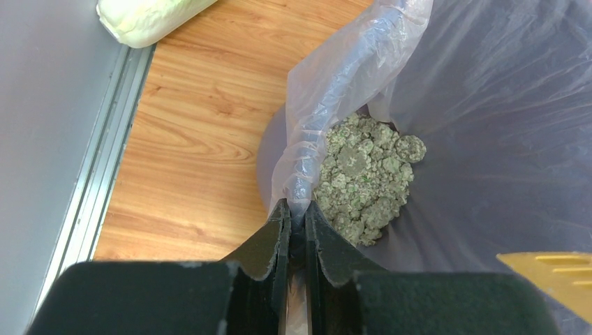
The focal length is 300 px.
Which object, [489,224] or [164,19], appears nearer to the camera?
[489,224]

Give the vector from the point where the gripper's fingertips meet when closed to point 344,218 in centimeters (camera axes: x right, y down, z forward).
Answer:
(5.5, 4.1, 23.1)

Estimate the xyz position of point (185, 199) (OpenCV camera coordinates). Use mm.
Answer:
(-151, 37, 393)

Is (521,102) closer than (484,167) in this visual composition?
Yes

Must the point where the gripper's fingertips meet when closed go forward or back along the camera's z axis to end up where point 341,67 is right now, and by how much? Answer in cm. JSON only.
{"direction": "back", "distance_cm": 1.9}

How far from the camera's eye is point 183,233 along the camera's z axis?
15.25 inches

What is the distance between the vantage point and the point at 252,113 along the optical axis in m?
0.426

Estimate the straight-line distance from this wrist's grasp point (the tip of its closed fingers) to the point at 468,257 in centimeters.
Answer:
22.6

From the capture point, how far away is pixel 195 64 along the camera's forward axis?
1.368 ft

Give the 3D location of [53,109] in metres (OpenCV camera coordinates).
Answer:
(-0.267, -0.066, 0.321)

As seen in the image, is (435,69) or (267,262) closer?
(267,262)

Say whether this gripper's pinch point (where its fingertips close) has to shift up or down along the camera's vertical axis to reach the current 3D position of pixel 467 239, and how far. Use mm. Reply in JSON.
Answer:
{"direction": "down", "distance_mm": 51}

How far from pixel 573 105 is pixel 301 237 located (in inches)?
10.09

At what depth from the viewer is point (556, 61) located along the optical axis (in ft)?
0.775

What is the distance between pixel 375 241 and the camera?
0.388 meters

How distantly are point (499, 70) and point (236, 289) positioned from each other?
1.072 ft

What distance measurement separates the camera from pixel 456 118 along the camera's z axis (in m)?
0.329

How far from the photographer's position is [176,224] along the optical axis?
0.386 metres

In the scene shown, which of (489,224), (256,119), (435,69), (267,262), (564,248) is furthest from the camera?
(256,119)

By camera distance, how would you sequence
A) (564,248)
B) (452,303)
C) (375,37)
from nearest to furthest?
(452,303)
(375,37)
(564,248)

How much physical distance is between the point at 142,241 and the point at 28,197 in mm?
123

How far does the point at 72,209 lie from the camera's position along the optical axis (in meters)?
0.396

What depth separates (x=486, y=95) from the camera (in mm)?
293

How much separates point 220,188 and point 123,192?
119mm

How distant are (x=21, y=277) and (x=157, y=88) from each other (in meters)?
0.270

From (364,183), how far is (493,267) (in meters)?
0.167

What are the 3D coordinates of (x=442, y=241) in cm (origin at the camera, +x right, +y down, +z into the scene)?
(15.1, 7.6, 32.4)
